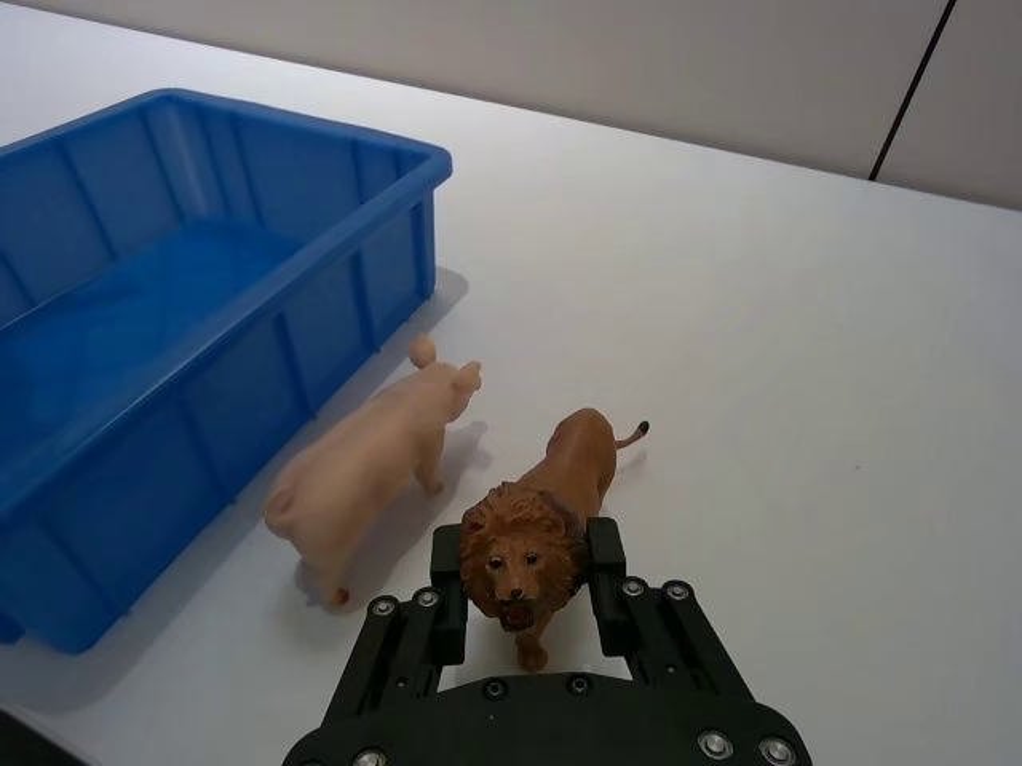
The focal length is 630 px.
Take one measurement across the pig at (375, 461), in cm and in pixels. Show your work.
Real size ≈ 8.5 cm
Edges: (299, 553), (456, 366)
Size in pixels = √((456 − 299)² + (553 − 366)²) = 244 px
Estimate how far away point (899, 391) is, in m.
0.296
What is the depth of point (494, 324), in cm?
31.5
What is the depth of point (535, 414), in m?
0.272
